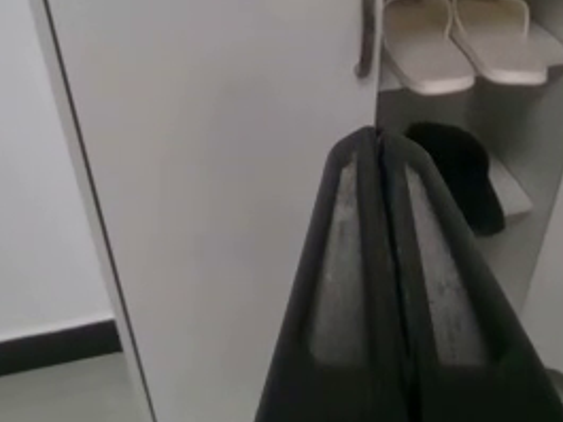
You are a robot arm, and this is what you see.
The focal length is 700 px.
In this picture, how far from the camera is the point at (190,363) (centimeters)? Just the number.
68.7
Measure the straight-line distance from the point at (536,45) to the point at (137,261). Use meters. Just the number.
0.405
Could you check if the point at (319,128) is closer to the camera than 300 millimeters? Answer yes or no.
no
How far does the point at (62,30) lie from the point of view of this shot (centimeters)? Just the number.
43.3
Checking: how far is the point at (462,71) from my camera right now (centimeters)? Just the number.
59.9
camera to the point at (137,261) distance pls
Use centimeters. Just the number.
57.5
